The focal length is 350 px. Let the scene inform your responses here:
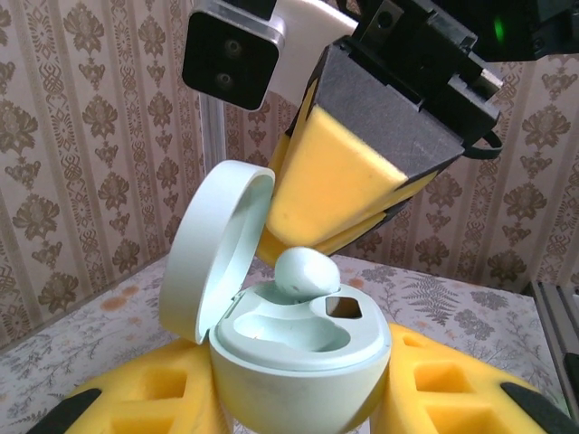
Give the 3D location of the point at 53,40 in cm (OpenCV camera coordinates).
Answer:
(-35.4, -26.3, 51.7)

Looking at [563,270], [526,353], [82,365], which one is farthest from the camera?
[563,270]

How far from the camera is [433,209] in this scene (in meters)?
0.714

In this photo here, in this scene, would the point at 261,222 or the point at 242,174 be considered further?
the point at 261,222

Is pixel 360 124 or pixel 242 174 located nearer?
pixel 242 174

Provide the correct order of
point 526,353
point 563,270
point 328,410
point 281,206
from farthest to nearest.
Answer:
point 563,270
point 526,353
point 281,206
point 328,410

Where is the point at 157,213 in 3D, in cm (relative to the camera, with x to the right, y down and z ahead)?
(-29.5, -0.8, 77.0)

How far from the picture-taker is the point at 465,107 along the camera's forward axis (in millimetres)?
127

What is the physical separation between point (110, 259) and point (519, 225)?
78.0 centimetres

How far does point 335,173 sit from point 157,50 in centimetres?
72.9

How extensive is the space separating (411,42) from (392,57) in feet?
0.039

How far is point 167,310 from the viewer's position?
6.5cm

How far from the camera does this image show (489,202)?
2.183 feet

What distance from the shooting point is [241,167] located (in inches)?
2.78

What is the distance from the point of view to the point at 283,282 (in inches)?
3.39

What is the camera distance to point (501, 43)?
0.650 feet

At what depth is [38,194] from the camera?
535mm

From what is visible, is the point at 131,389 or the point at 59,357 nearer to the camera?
the point at 131,389

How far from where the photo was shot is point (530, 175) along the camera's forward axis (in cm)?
62.2

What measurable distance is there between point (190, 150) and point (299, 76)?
71.0cm

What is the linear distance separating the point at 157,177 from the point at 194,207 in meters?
0.743

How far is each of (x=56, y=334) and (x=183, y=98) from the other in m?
0.521

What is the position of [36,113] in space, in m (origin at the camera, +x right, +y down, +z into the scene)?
(-0.377, -0.153, 0.513)
